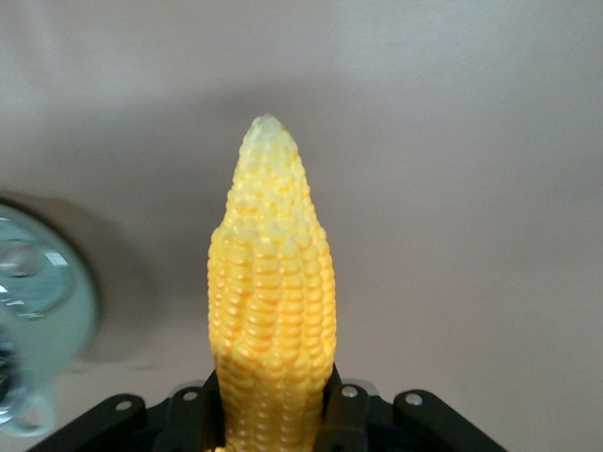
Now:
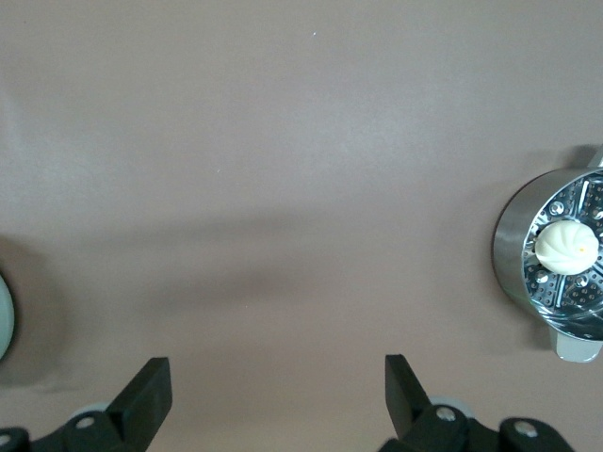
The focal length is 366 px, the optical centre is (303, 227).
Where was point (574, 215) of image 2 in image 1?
out of view
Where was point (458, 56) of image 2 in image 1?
out of view
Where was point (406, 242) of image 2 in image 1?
out of view
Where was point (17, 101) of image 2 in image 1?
out of view
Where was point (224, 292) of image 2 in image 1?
[356, 265]
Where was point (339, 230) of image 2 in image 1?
[529, 188]
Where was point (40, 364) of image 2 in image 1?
[132, 338]
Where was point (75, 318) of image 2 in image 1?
[167, 292]
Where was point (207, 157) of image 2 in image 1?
[346, 80]
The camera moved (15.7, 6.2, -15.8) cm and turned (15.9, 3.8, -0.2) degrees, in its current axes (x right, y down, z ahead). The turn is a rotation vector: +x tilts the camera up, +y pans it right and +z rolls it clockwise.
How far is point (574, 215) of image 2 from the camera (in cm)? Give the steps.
In image 1: out of view, so can't triangulate
Depth by eye ≈ 53.0 cm
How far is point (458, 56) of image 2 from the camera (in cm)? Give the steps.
In image 1: out of view, so can't triangulate
Depth by eye ≈ 50.5 cm
